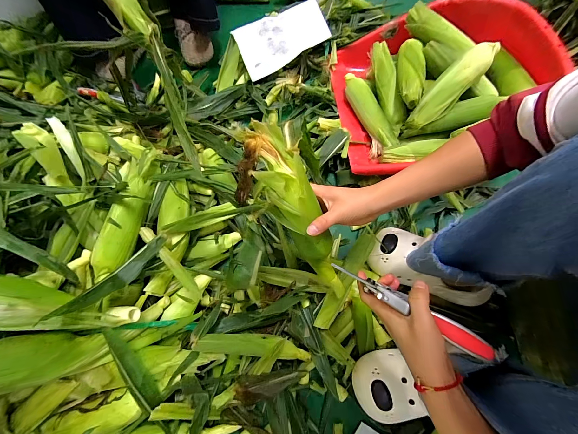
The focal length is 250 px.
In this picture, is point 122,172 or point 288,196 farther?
point 122,172

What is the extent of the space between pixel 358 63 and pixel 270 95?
0.271 m

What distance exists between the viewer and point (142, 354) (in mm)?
398

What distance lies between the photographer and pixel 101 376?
37.5cm

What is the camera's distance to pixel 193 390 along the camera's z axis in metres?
0.424

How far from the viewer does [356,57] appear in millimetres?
713

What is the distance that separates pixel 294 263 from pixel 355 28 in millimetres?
707

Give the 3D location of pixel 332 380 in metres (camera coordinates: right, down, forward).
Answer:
(0.086, 0.321, 0.493)

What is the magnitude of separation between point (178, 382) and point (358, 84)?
74.5cm

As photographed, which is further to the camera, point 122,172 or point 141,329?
point 122,172

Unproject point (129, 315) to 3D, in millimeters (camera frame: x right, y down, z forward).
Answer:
(-246, 153, 387)

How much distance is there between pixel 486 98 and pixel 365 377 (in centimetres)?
63.1

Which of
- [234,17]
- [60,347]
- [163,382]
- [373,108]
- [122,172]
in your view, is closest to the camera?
[60,347]

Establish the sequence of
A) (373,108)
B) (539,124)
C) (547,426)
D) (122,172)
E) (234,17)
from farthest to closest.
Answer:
(234,17) > (373,108) > (122,172) > (539,124) > (547,426)

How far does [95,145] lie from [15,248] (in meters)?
0.382

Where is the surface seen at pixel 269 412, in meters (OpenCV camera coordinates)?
(-0.036, 0.359, 0.461)

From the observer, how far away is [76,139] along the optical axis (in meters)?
0.538

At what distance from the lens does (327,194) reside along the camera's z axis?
0.368m

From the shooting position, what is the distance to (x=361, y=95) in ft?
2.080

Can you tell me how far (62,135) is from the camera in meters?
0.548

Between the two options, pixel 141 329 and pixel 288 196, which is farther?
pixel 141 329

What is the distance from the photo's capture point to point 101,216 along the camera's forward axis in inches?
19.60

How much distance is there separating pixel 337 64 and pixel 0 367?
88.5 cm
